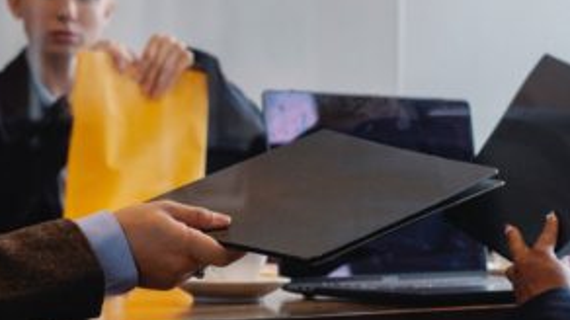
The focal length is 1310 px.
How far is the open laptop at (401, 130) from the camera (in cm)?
157.9
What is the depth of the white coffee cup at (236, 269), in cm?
133.5
